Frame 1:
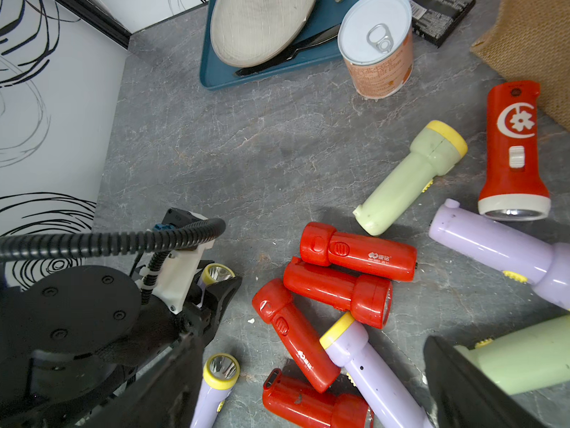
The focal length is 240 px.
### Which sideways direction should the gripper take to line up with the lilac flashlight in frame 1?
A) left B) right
B

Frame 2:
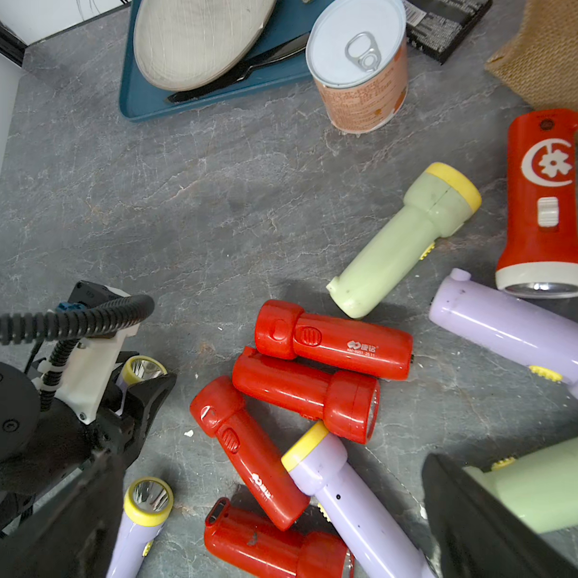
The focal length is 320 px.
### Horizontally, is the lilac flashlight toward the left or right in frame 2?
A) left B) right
B

